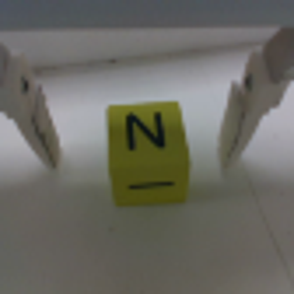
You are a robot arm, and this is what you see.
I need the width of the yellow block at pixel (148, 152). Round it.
3 centimeters
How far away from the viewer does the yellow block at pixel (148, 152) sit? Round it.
15 centimeters
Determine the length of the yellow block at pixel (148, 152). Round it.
4 centimeters
